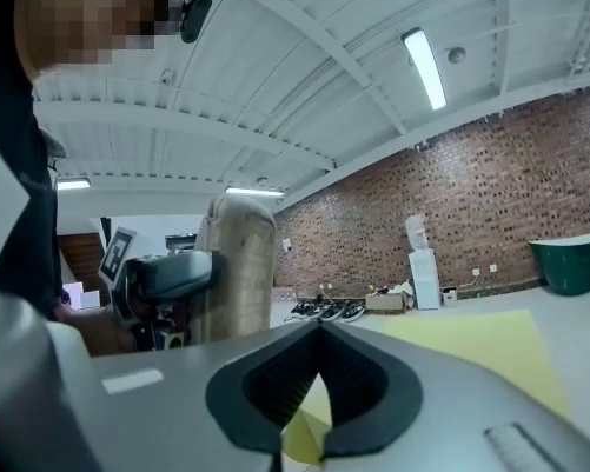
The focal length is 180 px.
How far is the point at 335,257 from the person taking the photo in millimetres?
3521

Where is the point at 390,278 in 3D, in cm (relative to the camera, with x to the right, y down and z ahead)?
(158.9, 72.9, 266.5)

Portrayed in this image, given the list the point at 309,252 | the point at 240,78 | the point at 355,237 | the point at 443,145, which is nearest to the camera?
the point at 240,78

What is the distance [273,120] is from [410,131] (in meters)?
2.08

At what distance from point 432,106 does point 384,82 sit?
0.63m

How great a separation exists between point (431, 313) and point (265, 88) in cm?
334.9

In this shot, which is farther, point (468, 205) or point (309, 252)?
point (309, 252)

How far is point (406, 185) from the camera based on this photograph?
234.0 centimetres

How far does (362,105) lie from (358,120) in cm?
32.9

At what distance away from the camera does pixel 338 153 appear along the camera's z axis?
10.348ft

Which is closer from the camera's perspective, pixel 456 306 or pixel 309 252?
pixel 456 306

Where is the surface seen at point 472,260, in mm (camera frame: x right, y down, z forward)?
(2393, 353, 1686)

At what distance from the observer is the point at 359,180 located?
9.737 ft

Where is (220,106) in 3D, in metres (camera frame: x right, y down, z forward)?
(-0.868, -1.422, 1.681)

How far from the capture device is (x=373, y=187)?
2.77 m

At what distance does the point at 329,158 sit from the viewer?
129.60 inches

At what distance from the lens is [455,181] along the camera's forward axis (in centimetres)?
179.7

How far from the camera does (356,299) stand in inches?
122.75

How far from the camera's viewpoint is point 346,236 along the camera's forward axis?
3.28 m

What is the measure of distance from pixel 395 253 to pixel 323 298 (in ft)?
6.36

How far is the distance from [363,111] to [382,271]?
2553 millimetres

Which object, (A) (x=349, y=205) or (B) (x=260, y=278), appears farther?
(A) (x=349, y=205)

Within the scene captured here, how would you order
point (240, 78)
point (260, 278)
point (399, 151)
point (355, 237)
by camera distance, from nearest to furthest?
1. point (260, 278)
2. point (240, 78)
3. point (399, 151)
4. point (355, 237)
